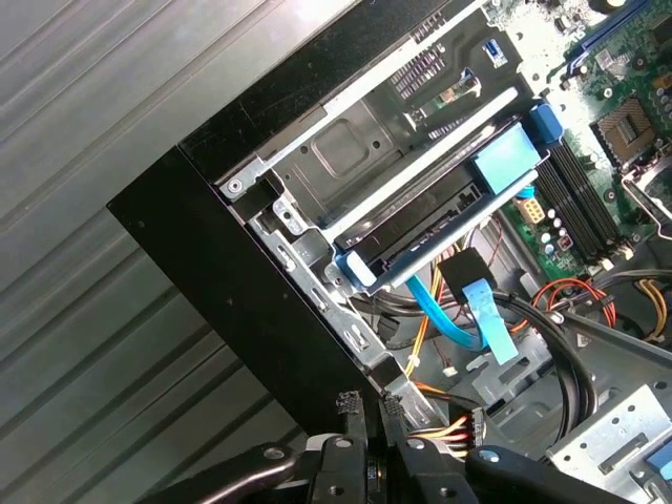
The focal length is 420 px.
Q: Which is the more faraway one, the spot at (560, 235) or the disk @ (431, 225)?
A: the spot at (560, 235)
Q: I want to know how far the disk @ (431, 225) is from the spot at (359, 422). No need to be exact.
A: approx. 9 centimeters
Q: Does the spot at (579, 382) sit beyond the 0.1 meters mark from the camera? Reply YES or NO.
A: YES
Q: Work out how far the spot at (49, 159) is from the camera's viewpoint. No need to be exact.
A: approx. 31 centimeters
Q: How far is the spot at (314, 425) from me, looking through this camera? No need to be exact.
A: approx. 17 centimeters
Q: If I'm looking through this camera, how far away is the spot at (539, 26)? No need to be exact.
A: approx. 32 centimeters
